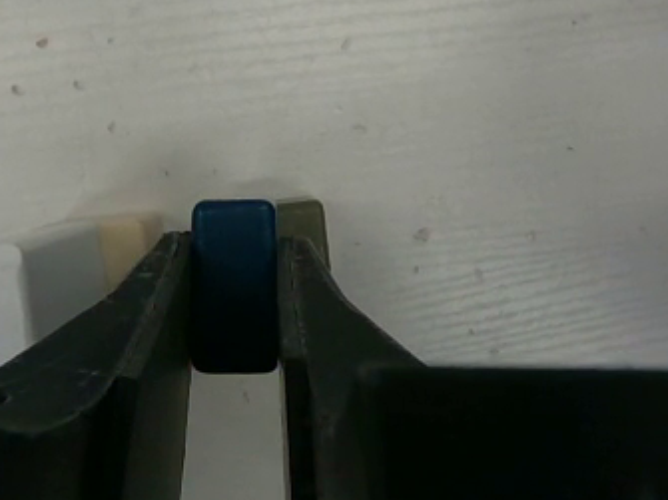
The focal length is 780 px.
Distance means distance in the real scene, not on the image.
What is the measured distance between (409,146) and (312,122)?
0.029 m

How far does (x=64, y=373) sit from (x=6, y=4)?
6.63 inches

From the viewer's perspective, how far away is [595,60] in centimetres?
22.7

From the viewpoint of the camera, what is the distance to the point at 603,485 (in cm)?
3.3

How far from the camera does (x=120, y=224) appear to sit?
0.651ft

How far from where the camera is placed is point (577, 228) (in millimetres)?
232

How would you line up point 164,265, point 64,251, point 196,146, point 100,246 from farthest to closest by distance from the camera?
point 196,146 → point 100,246 → point 64,251 → point 164,265

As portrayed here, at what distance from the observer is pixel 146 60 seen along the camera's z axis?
0.217 m

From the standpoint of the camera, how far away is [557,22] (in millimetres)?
225

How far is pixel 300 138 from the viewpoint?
22.3 centimetres

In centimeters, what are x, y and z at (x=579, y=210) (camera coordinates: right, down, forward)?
(7.1, -1.2, 23.1)

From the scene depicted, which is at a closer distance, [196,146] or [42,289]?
[42,289]

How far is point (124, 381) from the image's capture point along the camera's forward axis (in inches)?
3.28

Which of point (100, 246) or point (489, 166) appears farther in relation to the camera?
point (489, 166)

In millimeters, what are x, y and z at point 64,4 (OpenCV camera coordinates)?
(-78, -71, 213)

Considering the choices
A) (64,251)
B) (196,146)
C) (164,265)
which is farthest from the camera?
(196,146)

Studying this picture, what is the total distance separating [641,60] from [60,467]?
214 millimetres

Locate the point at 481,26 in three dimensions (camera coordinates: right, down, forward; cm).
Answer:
(4.3, -6.5, 22.4)

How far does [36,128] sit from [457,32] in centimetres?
12.5

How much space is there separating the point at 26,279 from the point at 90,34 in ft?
0.346

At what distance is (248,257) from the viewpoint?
0.141 meters

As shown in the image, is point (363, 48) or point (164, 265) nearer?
point (164, 265)
